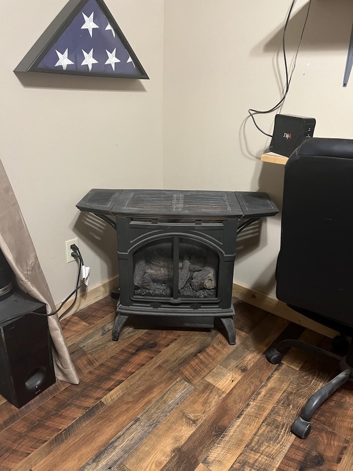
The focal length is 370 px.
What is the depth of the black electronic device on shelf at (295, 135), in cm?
146.8
